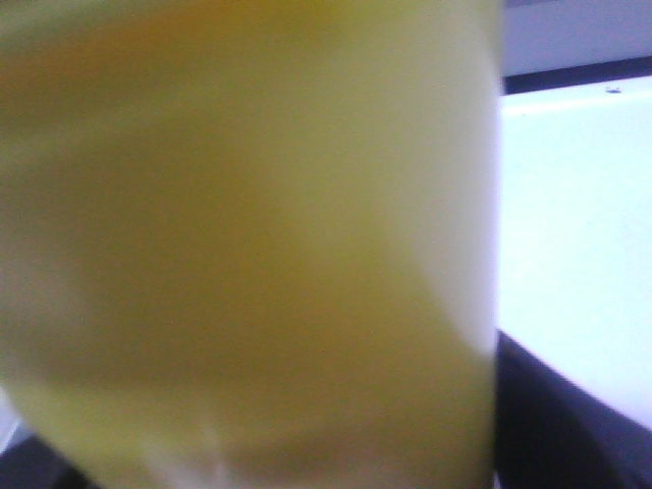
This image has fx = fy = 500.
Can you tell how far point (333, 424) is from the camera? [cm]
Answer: That's 6.9cm.
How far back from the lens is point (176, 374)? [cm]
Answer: The depth is 8.0cm.
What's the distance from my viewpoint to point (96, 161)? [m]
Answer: It's about 0.108m away.
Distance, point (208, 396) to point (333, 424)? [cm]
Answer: Around 2.1cm.
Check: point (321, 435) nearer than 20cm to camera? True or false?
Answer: true
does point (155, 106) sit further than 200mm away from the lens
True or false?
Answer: false
